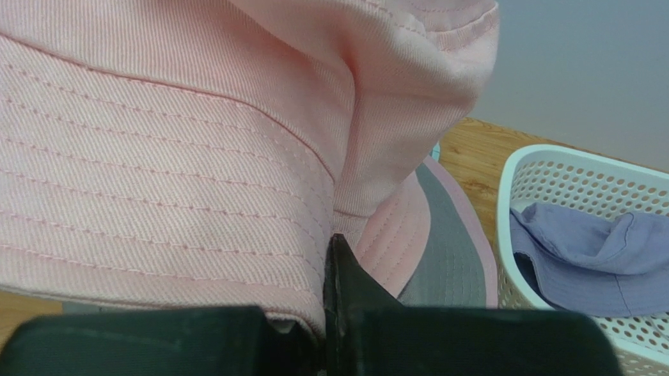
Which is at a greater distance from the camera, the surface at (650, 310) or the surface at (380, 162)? The surface at (650, 310) is deeper.
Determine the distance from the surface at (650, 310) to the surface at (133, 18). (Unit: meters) Somewhere around 0.528 meters.
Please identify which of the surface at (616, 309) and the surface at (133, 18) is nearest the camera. The surface at (133, 18) sits closer.
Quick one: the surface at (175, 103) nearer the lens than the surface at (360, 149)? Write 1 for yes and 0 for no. 1
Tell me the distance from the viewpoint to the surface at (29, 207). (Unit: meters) It's about 0.079 meters away.
